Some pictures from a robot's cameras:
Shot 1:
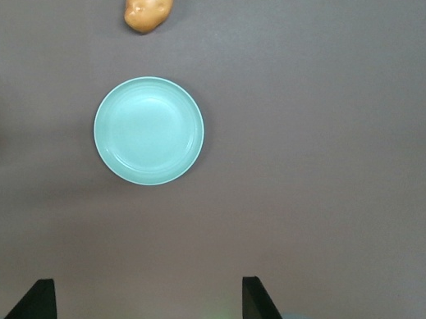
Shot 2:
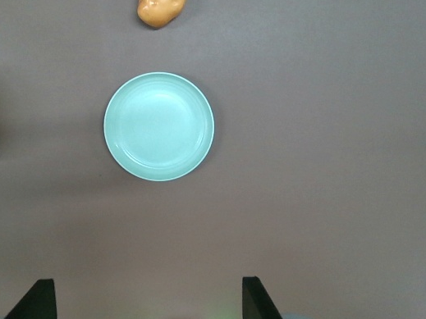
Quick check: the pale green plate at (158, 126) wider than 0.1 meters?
yes
